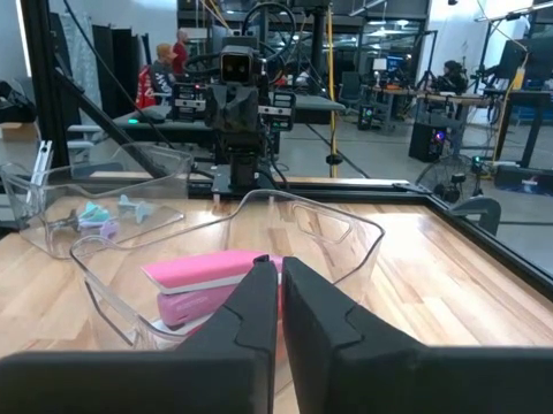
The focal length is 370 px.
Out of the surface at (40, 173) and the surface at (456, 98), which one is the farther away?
the surface at (456, 98)
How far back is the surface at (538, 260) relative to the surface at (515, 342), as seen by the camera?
It's 2150 millimetres deeper.
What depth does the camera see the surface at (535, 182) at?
It's 3850 millimetres away.
